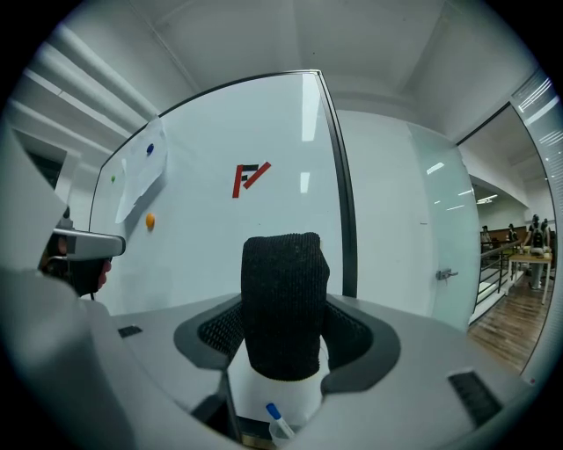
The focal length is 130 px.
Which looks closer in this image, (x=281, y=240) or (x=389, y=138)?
(x=281, y=240)

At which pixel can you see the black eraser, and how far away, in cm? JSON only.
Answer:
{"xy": [282, 299], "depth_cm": 7.8}

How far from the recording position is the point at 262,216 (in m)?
0.185

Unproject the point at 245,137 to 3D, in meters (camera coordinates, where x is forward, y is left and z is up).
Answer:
(0.208, 0.067, 0.161)

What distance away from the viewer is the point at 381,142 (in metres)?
0.886

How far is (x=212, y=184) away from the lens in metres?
0.204

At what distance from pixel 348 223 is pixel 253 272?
140 mm

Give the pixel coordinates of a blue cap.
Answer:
(272, 410)

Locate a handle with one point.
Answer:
(447,274)

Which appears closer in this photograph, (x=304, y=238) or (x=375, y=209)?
(x=304, y=238)

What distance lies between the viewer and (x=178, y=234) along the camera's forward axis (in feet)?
0.661

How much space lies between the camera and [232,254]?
0.184 meters

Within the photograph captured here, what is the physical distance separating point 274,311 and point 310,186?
0.159 meters

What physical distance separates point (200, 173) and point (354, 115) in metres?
1.481

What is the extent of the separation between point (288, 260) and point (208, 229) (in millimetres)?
166

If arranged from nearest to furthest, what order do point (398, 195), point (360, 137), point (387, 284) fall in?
1. point (387, 284)
2. point (398, 195)
3. point (360, 137)

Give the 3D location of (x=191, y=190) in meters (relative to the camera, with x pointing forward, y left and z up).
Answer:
(0.209, 0.166, 0.066)

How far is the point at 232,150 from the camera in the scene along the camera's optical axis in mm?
207

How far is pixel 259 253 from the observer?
9.3cm

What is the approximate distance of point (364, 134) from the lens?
0.915 m
